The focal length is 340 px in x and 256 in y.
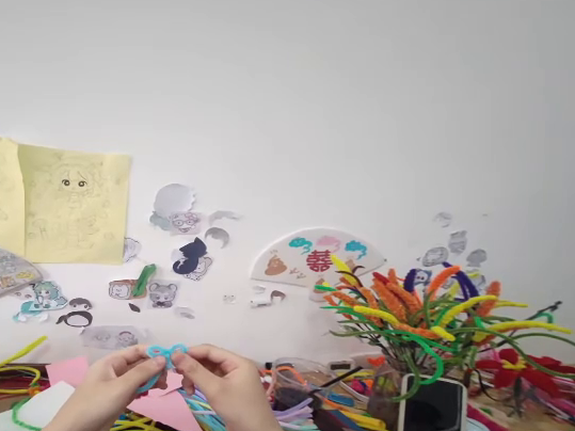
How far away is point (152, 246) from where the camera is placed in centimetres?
65.2

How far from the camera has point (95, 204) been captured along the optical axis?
0.602 m

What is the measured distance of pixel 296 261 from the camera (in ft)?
2.685

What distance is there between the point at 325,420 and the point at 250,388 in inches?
14.35

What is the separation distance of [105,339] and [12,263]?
0.293m

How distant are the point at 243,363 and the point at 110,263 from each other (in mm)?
451

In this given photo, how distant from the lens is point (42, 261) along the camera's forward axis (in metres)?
0.549

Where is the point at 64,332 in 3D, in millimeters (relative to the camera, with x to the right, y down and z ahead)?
(-442, 317, 561)

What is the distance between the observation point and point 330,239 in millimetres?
856

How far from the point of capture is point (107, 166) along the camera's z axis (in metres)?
0.615

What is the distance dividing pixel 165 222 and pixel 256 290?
0.974 feet

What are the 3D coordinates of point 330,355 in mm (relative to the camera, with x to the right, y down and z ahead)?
(109, 460, 875)

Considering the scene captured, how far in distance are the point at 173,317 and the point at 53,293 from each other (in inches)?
10.66

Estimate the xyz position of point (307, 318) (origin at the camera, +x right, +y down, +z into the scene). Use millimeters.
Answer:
(50, 322, 835)

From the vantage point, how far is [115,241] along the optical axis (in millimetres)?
619

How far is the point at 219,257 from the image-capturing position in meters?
0.725

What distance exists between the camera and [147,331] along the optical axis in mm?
647
